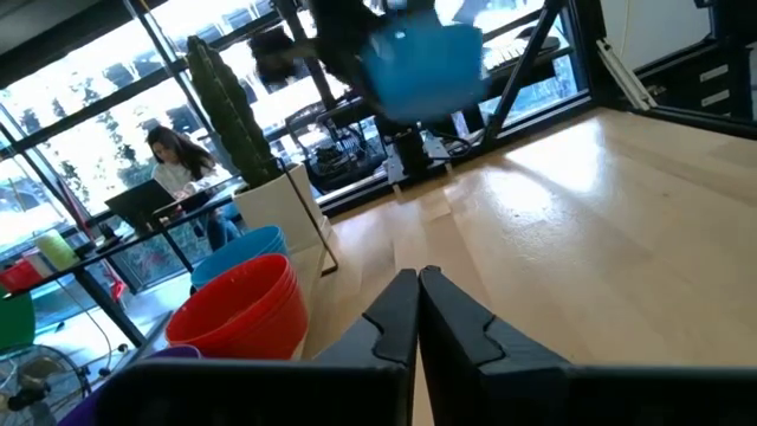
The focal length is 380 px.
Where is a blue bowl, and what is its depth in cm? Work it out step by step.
Location: (238, 249)
Endpoints: (194, 270), (283, 238)
Span in the image = √((283 − 194)² + (270 − 238)²) = 95 px
Real span ≈ 11.9 cm
Distance = focal length × real span ÷ span in the image = 380 × 11.9 ÷ 95 = 47.6 cm
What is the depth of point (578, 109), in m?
0.736
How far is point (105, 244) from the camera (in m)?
2.310
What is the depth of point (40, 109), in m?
3.189
